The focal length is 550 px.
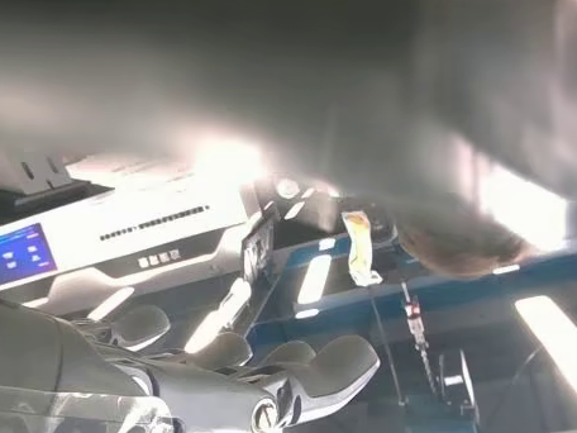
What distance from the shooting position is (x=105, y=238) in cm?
584.0

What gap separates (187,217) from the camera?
5.712 metres

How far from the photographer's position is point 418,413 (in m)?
2.164

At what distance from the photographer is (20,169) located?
1224 millimetres

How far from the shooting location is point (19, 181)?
1210 mm

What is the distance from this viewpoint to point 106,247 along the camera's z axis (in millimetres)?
5855

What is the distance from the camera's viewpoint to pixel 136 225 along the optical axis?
578.1cm
